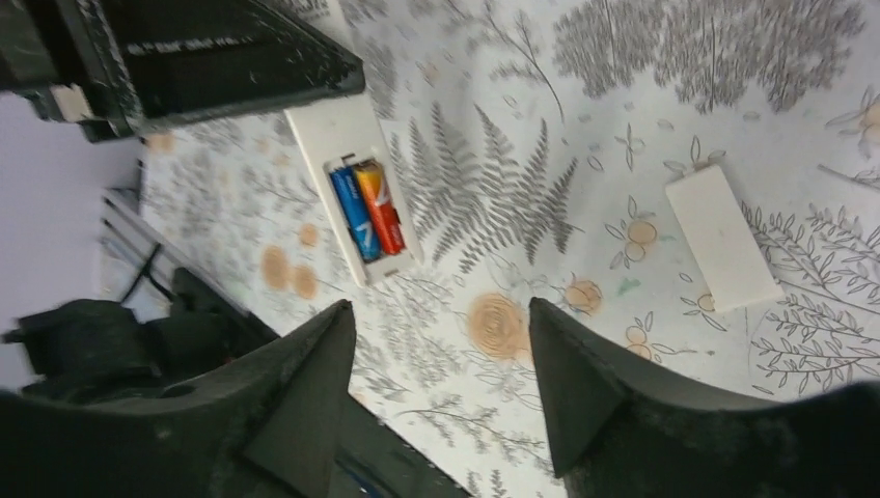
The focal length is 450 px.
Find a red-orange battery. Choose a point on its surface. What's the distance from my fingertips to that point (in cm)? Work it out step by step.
Where the fingertips would meet: pixel (441, 309), depth ~ 14.9 cm
Red-orange battery: pixel (367, 170), depth ~ 19.5 cm
Forward = object depth - fingertip depth = 19.5 - 14.9 = 4.6 cm
Right of the fingertips ~ -3.2 cm
Down from the fingertips ~ -5.4 cm
Total distance = sqrt(forward**2 + right**2 + down**2) = sqrt(4.6**2 + (-3.2)**2 + (-5.4)**2) = 7.8 cm
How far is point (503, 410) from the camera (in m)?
0.270
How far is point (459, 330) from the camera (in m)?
0.283
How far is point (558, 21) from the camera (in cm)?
22.9
